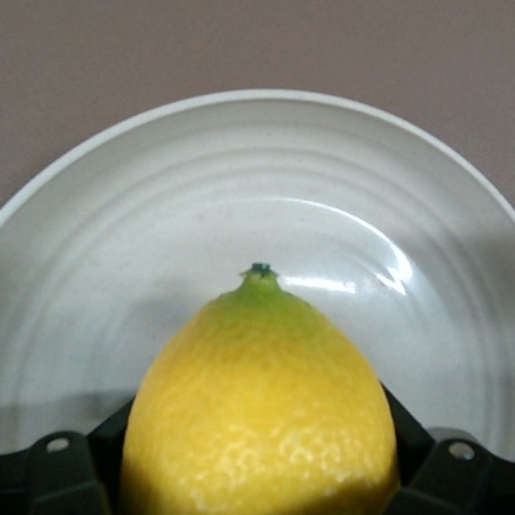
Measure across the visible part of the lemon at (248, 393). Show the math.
True span: about 5.5 cm
Endpoints: (137, 393), (383, 393)
Apparent span = 383 - 137 = 246 px
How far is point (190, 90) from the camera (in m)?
0.172
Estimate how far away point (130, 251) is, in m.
0.152
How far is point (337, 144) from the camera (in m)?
0.163
